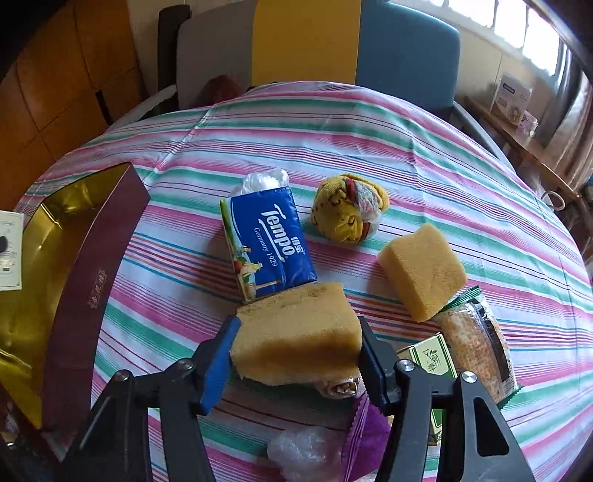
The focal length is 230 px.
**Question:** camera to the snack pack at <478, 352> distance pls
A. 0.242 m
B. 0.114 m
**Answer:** B

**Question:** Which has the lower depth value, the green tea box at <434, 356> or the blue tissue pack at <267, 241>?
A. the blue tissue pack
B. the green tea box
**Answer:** B

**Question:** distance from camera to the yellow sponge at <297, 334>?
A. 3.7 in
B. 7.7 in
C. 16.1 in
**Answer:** A

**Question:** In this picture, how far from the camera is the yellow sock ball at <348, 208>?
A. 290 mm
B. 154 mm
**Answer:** B

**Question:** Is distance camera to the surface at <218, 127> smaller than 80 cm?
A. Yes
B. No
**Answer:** A

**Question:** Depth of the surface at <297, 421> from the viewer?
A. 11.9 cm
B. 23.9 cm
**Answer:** A

